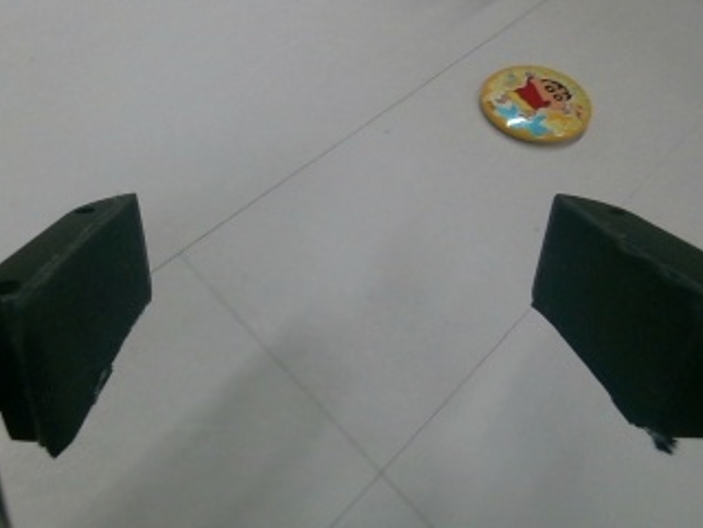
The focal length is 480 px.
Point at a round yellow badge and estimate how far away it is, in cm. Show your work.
Pixel: (534, 100)
Edge pixels: (482, 104), (589, 104)
Apparent size = 589 − 482 = 107 px
Real size ≈ 4.4 cm
Distance = focal length × real size / apparent size = 480 × 4.4 / 107 = 19.7 cm
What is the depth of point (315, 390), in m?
0.139
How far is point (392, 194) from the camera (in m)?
0.176
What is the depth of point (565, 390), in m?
0.141
